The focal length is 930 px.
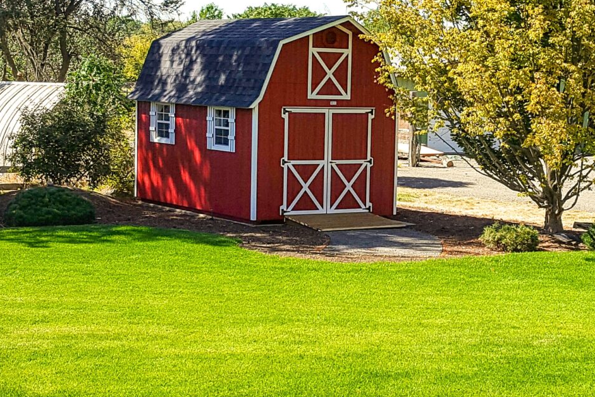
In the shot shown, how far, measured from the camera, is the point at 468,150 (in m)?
18.6

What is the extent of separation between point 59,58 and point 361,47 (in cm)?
2122

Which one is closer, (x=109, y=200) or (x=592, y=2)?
(x=592, y=2)

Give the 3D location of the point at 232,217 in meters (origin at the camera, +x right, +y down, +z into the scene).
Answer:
(-1.32, 0.39, 18.94)

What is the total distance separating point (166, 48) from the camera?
2112 centimetres

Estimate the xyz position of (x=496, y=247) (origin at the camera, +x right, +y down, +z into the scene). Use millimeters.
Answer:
(3474, 863, 16275)

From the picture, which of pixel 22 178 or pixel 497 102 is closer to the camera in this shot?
pixel 497 102

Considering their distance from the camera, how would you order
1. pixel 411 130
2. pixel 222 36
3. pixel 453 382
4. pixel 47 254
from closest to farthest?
pixel 453 382, pixel 47 254, pixel 222 36, pixel 411 130

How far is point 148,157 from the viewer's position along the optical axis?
2145 cm

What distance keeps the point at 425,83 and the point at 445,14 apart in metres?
1.31

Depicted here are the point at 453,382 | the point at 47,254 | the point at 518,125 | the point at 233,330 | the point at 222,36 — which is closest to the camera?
the point at 453,382

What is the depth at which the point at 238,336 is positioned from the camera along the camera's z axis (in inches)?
378

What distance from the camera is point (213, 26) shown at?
70.2ft

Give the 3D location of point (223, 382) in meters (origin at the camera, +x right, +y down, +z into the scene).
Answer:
(-0.64, 1.58, 8.09)

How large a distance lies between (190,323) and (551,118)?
7.86 meters

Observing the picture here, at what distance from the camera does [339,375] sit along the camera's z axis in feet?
27.3

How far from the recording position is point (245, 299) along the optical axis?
1147 centimetres

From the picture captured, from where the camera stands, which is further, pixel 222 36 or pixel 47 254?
pixel 222 36

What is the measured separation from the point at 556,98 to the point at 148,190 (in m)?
10.2

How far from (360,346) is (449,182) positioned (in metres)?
20.5

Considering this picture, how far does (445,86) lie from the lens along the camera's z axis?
1707 centimetres

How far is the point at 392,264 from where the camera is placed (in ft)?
46.7

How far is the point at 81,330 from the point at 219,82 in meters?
10.1
